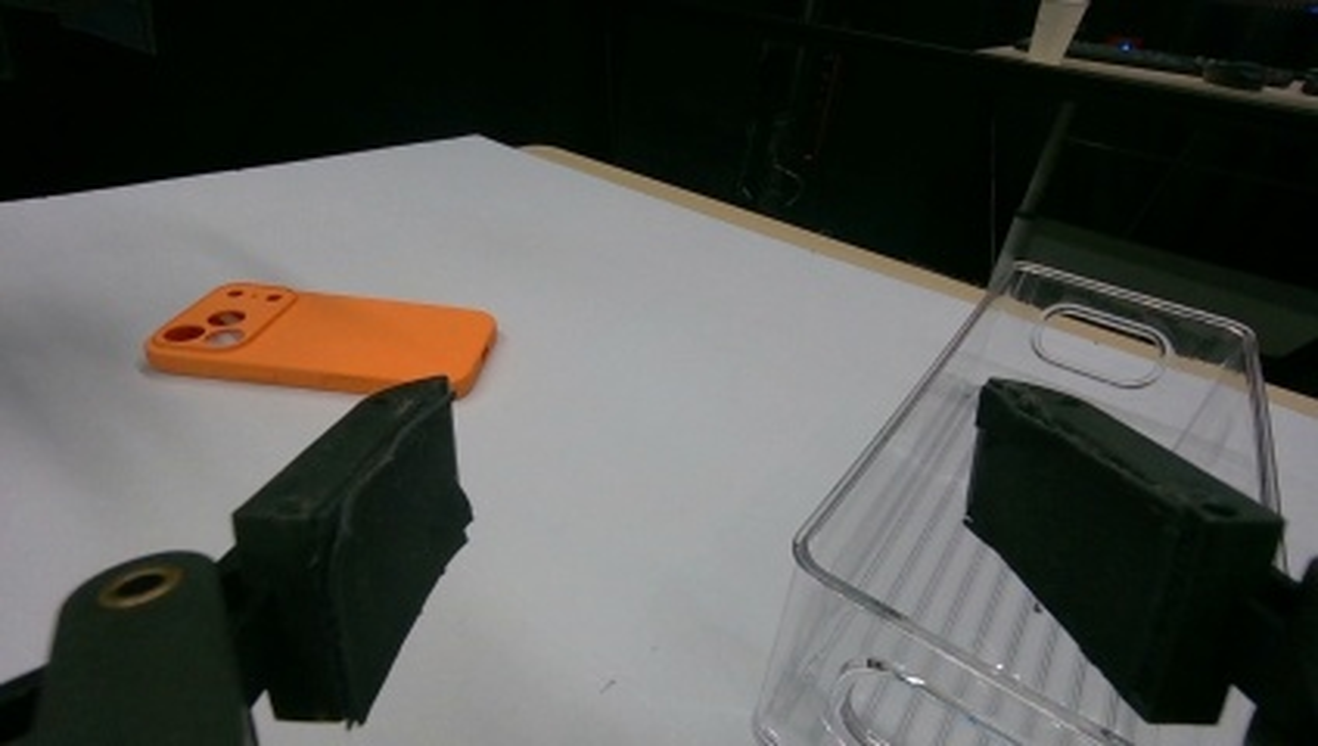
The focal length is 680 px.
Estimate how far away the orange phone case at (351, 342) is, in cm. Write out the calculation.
Physical size ≈ 15.2 cm
Edge pixels: (165, 323), (484, 356)
Size in the image = √((484 - 165)² + (356 - 323)²) = 321 px
Distance from the camera = focal length × physical size / size in the image = 680 × 15.2 / 321 = 32.2 cm
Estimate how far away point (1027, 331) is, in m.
0.340
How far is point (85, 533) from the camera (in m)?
0.229
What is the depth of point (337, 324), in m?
0.339
